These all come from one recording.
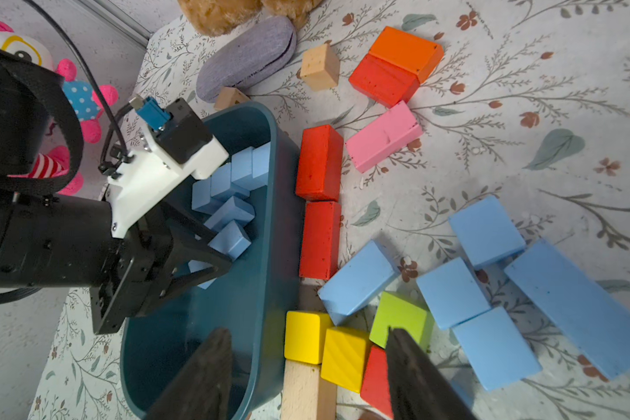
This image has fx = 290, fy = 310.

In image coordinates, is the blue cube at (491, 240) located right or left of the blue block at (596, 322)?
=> left
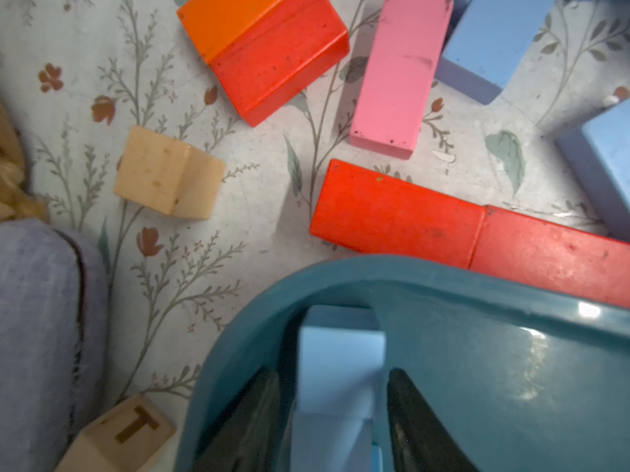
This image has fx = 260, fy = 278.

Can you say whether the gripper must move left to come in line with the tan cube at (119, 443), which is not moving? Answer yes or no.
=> Yes
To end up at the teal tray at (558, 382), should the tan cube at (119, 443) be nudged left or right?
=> right
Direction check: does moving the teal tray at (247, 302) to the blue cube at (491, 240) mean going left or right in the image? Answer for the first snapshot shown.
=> right
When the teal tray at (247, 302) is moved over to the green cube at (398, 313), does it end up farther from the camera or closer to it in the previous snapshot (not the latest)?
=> closer
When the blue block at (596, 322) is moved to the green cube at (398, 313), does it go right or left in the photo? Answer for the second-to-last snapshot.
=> left
